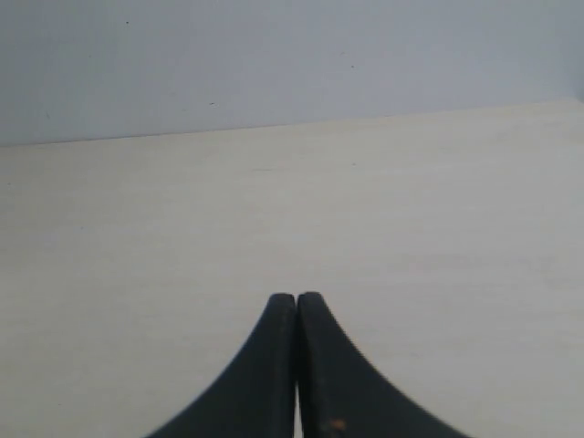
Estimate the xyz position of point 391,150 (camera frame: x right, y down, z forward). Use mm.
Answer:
(132, -68, 588)

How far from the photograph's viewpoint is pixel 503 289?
371 mm

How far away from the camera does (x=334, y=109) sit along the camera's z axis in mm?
673

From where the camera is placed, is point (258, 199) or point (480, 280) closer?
point (480, 280)

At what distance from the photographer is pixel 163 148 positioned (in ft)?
2.07

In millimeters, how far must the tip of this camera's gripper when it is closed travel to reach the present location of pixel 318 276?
278

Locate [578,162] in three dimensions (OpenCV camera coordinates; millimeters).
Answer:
(335, -46, 531)

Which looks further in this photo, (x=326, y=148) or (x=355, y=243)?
(x=326, y=148)

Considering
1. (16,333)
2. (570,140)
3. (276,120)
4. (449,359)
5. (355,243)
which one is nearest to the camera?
(449,359)

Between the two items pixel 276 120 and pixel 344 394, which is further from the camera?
pixel 276 120

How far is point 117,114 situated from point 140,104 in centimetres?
4.0

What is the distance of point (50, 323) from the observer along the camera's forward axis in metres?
0.37

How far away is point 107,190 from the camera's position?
1.777ft

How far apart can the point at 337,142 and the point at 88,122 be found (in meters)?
0.38

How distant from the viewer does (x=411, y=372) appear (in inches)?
12.26

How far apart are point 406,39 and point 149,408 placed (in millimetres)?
542

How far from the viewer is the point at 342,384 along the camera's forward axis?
0.246 ft

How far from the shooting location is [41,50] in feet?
2.06

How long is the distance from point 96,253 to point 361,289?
257 mm

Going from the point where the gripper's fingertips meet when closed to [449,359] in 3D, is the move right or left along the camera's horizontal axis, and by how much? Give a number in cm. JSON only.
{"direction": "right", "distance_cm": 11.0}

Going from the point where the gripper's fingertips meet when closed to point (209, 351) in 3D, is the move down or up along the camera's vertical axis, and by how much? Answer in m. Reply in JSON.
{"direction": "down", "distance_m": 0.078}

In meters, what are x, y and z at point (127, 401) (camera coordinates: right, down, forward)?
(-0.110, 0.135, 0.306)

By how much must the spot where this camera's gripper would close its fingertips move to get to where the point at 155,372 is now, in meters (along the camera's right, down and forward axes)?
(-0.098, 0.088, 0.204)

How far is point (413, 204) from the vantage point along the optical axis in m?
0.48

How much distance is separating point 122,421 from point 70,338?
9.4 centimetres

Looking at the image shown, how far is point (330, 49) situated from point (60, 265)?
433 millimetres

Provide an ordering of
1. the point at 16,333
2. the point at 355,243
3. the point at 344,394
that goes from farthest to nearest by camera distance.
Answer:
the point at 355,243, the point at 16,333, the point at 344,394
